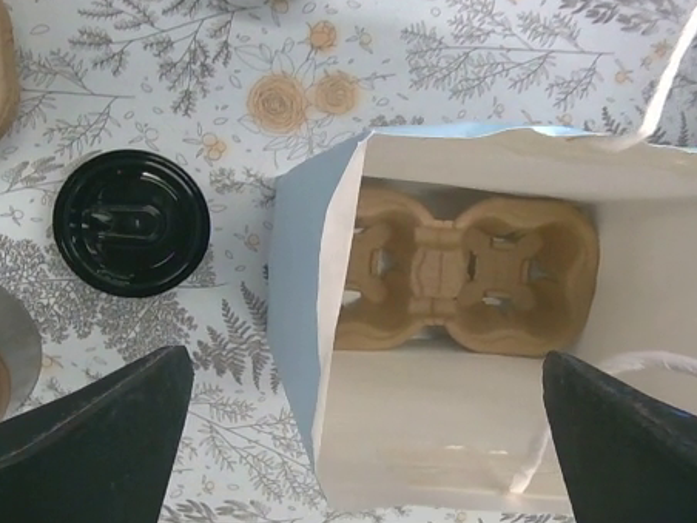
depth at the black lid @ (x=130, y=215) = 37.5 cm.
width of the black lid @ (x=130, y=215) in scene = 8.8 cm.
